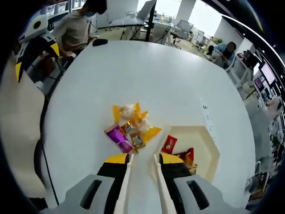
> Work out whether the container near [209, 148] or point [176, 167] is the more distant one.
the container near [209, 148]
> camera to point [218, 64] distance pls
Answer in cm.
~134.0 cm
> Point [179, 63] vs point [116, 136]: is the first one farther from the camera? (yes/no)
yes
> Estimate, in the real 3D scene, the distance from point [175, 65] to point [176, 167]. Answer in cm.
~45.2 cm
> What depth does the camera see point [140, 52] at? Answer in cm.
~42.0 cm
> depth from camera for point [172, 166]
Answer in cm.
~7.6 cm
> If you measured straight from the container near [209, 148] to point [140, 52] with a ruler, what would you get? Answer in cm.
~50.4 cm
